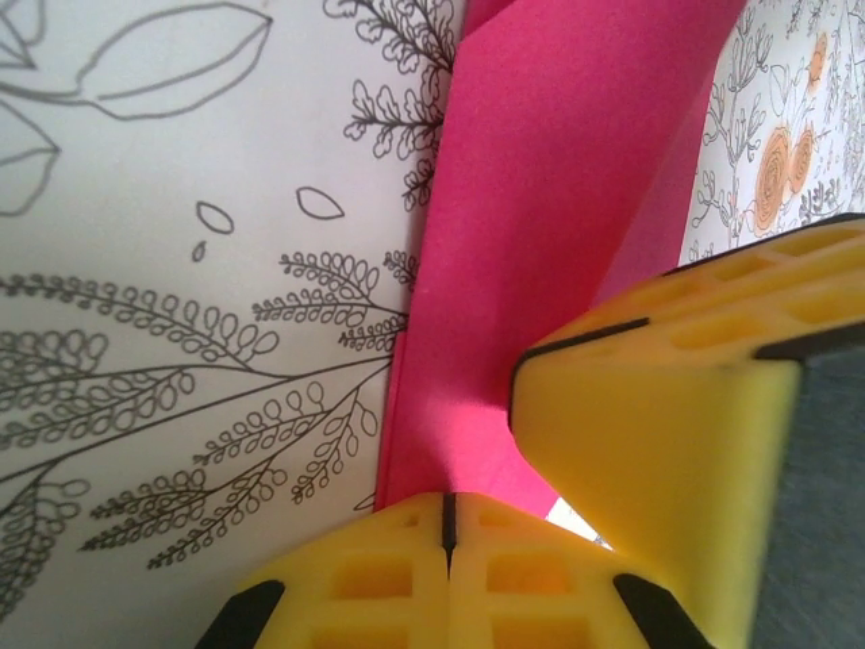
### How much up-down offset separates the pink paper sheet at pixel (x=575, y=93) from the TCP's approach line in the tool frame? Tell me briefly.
Jog 69 mm up.

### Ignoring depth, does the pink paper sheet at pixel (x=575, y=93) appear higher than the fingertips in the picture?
Yes.

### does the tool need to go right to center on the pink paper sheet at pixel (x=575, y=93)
yes

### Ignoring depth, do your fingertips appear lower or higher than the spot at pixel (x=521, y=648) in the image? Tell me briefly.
In the image, the fingertips appear higher than the spot at pixel (x=521, y=648).

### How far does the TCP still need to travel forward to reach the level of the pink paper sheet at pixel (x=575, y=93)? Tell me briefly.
21 mm or so.

